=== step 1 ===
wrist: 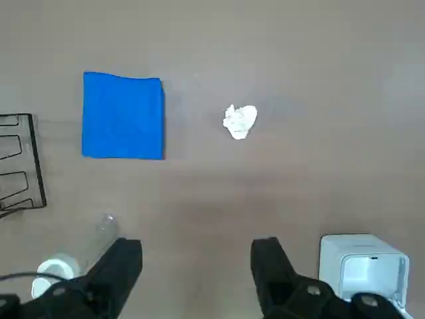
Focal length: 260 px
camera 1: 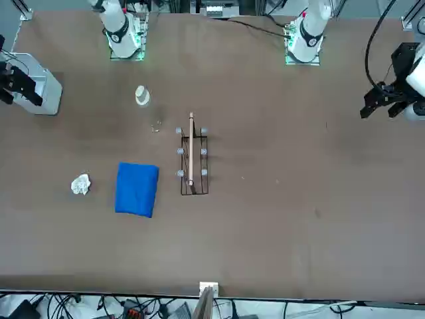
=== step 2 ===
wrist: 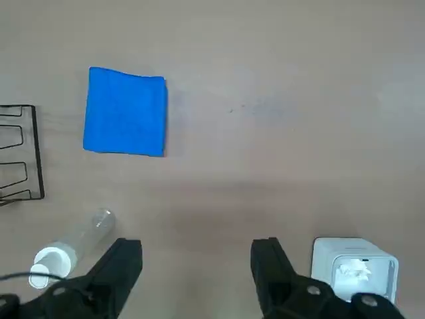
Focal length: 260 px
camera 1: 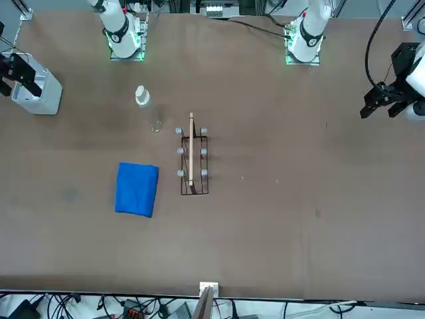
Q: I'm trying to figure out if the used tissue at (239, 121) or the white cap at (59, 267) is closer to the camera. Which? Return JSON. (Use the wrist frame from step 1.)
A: {"value": "white cap"}
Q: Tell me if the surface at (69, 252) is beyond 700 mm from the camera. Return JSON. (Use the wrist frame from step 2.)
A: {"value": false}
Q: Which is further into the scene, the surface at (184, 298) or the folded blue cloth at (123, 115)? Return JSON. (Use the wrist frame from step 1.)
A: {"value": "surface at (184, 298)"}
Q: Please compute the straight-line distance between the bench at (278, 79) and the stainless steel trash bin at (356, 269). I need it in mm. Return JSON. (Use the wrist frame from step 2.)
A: {"value_mm": 530}
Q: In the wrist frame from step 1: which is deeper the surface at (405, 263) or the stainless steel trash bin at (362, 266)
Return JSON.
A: {"value": "stainless steel trash bin at (362, 266)"}
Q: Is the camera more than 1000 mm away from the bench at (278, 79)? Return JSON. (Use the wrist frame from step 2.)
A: {"value": false}
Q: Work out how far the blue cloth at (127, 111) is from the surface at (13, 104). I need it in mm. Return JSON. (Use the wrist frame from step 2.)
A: {"value_mm": 280}
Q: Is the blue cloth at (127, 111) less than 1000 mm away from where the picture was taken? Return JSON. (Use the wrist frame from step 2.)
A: {"value": true}
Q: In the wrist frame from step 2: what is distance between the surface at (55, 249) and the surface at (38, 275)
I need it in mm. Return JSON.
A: {"value_mm": 43}
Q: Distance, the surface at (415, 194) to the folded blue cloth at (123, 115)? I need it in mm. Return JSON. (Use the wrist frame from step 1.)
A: {"value_mm": 747}
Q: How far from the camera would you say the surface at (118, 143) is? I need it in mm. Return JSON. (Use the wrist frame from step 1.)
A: {"value_mm": 598}
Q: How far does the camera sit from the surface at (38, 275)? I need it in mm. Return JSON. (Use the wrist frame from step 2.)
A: {"value_mm": 394}
